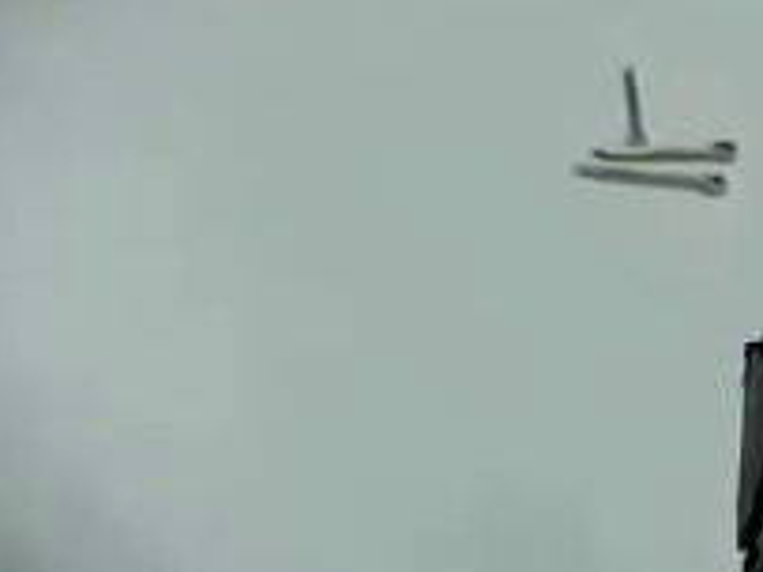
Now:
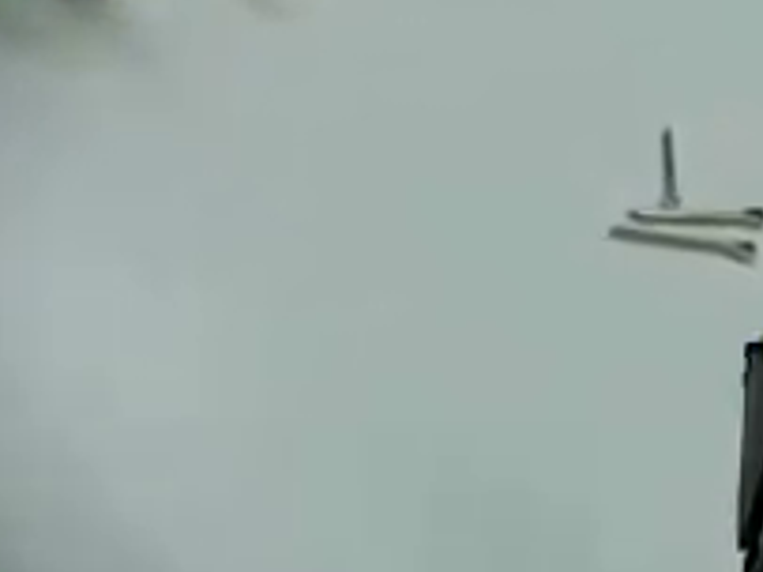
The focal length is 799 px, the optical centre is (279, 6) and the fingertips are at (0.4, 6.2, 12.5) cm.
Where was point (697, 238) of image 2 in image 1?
[665, 174]
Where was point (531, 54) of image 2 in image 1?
[489, 0]
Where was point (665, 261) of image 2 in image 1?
[633, 198]
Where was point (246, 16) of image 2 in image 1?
out of view
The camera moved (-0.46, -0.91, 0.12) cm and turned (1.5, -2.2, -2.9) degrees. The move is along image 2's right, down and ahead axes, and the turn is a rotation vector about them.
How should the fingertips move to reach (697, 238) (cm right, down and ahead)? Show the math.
In image 1: (665, 174)
Lens distortion: too large to triangulate
Depth by eye ≈ 23.1 cm
Right of the camera ≈ 13.8 cm
Down from the camera ≈ 7.7 cm
Offset = (right, down, depth) - fingertips = (13.8, 7.7, 23.1) - (0.4, 6.2, 12.5) = (13.4, 1.5, 10.6) cm
Is that point where the fingertips would close? no
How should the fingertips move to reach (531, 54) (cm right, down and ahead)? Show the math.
In image 1: (489, 0)
Lens distortion: too large to triangulate
Depth by eye ≈ 31.3 cm
Right of the camera ≈ 10.3 cm
Down from the camera ≈ 2.0 cm
Offset = (right, down, depth) - fingertips = (10.3, 2.0, 31.3) - (0.4, 6.2, 12.5) = (9.9, -4.2, 18.8) cm
Is that point where the fingertips would close? no
